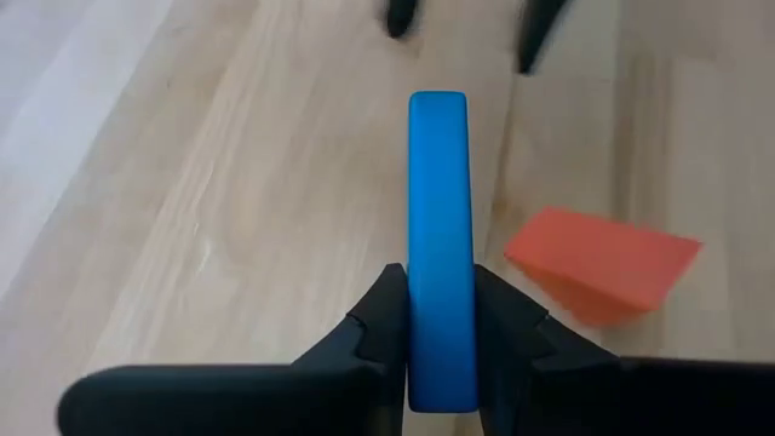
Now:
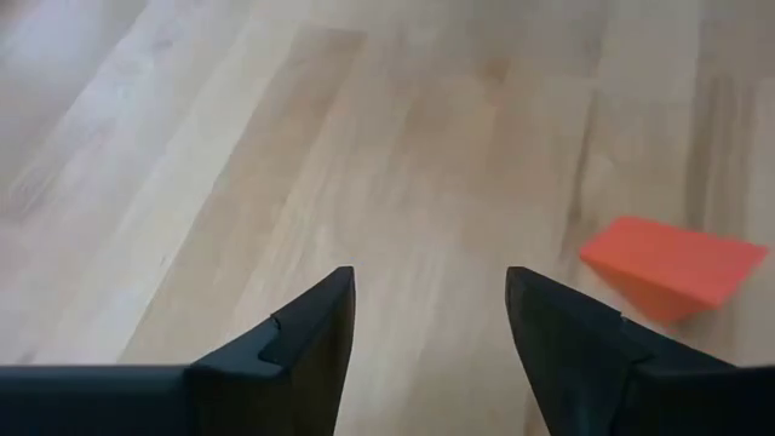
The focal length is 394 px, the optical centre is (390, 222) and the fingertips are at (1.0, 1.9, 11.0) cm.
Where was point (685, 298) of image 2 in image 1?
[617, 302]
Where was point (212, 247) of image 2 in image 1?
[67, 266]
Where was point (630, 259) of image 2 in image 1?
[558, 257]
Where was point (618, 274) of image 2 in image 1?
[545, 274]
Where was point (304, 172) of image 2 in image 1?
[186, 167]
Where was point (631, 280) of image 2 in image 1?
[559, 281]
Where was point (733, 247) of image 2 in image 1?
[662, 241]
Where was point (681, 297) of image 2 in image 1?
[612, 301]
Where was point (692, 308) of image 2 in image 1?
[623, 313]
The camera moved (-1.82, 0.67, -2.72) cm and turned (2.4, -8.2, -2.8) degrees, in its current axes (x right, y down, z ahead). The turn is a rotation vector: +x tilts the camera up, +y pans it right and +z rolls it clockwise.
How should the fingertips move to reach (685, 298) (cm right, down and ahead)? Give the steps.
In image 1: (617, 302)
Lens distortion: small
Without the rotation = (617, 302) rotated by (-2.4, 8.2, 2.8) degrees = (697, 342)
Parallax in y = 342 - 298 = 44 px
Pixels from centre = 342 - 222 = 120 px
Depth = (focal length · move down - pixels from centre · move ahead) / parallax = (394 · 0.67 - 120 · (-2.72)) / 44 = (263.98 - (-326.4)) / 44 = 590.38 / 44 = 13.4 cm
Right of the camera ≈ 10.2 cm
Down from the camera ≈ 2.6 cm
Offset = (right, down, depth) - fingertips = (10.2, 2.6, 13.4) - (1.0, 1.9, 11.0) = (9.2, 0.7, 2.4) cm
Between the fingers? no
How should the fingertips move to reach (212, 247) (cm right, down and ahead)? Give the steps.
In image 1: (67, 266)
Lens distortion: small
Without the rotation = (67, 266) rotated by (-2.4, 8.2, 2.8) degrees = (149, 265)
Parallax in x = 149 - 212 = -63 px
Pixels from centre = 149 - 390 = -241 px
Depth = (focal length · move right - pixels from centre · move ahead) / parallax = (394 · (-1.82) - (-241) · (-2.72)) / (-63) = (-717.08 - 655.52) / (-63) = -1372.6 / (-63) = 21.8 cm
Right of the camera = (x - centre x) · depth / focal length = (212 - 390) · 21.8 / 394 = -9.8 cm
Down from the camera = (y - centre y) · depth / focal length = (247 - 222) · 21.8 / 394 = 1.4 cm
Offset = (right, down, depth) - fingertips = (-9.8, 1.4, 21.8) - (1.0, 1.9, 11.0) = (-10.8, -0.5, 10.8) cm
Between the fingers? no
